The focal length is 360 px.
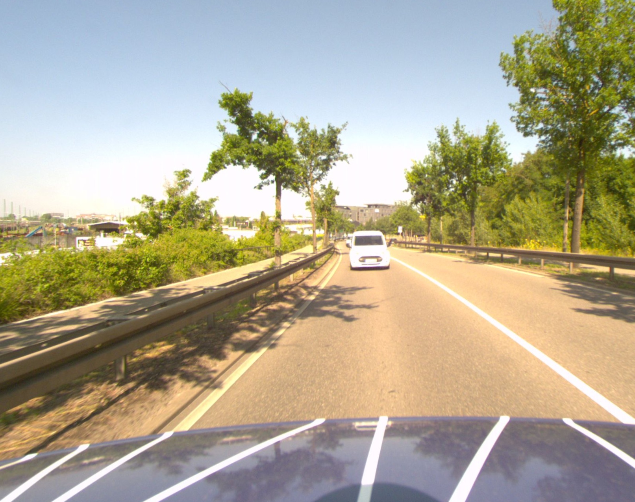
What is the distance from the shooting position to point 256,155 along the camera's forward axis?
11896 mm

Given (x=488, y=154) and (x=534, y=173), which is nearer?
(x=488, y=154)

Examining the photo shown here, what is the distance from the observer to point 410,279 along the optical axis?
12.9m

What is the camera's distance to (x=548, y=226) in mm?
29372

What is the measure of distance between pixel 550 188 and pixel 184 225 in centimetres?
3559

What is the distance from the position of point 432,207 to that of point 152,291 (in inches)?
1116

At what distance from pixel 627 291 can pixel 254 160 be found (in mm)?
11078

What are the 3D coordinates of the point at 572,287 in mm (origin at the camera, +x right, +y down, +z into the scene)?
(7375, 1055, 9176)

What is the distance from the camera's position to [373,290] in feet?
35.5

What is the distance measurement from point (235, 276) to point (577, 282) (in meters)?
12.2

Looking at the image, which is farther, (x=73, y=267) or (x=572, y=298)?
(x=73, y=267)

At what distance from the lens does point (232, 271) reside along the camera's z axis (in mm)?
16731

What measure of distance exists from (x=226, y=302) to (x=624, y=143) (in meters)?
13.7

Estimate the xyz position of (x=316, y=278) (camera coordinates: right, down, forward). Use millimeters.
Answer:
(108, 991, 13353)

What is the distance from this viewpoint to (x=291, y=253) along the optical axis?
32955 millimetres

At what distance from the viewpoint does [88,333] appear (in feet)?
22.5

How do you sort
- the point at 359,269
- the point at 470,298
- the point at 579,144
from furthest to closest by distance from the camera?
the point at 359,269 → the point at 579,144 → the point at 470,298

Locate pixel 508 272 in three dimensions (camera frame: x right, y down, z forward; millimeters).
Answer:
(7965, 894, 13696)

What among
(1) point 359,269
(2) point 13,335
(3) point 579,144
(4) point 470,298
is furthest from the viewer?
(1) point 359,269

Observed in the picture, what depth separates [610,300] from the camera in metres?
7.36

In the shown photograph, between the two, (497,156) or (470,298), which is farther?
(497,156)

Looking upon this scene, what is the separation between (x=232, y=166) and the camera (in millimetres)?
11881

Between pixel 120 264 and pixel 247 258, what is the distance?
31.2 ft
